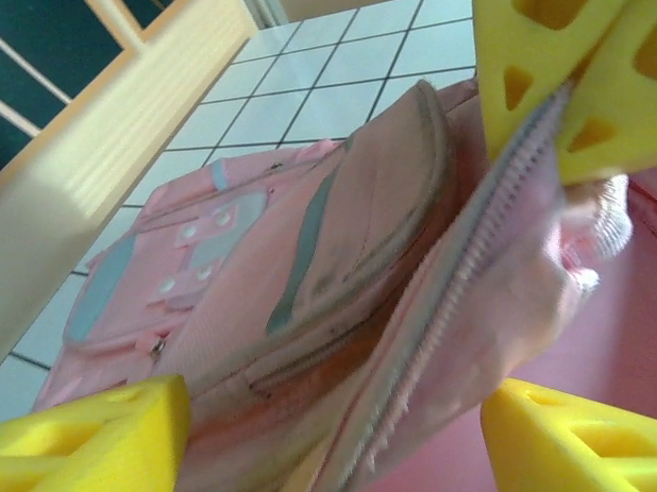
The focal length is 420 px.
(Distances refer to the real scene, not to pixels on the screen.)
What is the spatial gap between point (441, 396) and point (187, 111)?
2.097 feet

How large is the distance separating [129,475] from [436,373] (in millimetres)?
54

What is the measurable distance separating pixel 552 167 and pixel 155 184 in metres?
0.53

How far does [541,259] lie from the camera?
68 mm

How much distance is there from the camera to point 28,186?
46.1 cm

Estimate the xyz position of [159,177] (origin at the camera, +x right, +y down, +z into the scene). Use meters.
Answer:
(-0.215, -0.087, 0.536)

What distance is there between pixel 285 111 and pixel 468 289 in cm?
48.8

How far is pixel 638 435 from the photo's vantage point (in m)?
0.07

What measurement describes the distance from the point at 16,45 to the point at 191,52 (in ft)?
0.79

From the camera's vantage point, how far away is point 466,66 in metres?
0.43

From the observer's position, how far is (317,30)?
0.63 meters

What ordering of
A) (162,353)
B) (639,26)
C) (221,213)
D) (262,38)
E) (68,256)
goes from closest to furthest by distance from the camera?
1. (639,26)
2. (162,353)
3. (221,213)
4. (68,256)
5. (262,38)

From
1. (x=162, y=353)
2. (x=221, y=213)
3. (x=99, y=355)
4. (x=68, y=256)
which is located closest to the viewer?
(x=162, y=353)

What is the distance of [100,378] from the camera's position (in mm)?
272

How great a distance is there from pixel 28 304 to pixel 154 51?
368 mm

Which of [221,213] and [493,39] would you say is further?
[221,213]

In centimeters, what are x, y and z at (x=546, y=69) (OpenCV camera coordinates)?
(3.5, -2.8, 6.6)

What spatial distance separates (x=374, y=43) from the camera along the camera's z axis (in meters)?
0.54

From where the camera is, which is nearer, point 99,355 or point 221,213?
point 99,355

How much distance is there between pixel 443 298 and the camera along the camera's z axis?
0.07m

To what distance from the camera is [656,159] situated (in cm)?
6.2

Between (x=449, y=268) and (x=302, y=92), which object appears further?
(x=302, y=92)

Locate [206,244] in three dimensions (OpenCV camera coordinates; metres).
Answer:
(-0.093, -0.001, 0.321)
